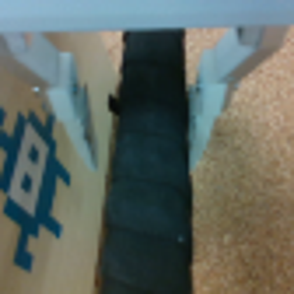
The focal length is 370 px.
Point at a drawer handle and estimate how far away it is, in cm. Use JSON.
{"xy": [148, 176], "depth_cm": 12.0}
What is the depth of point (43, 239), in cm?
18.3
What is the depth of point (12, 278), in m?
0.153
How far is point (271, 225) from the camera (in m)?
0.263
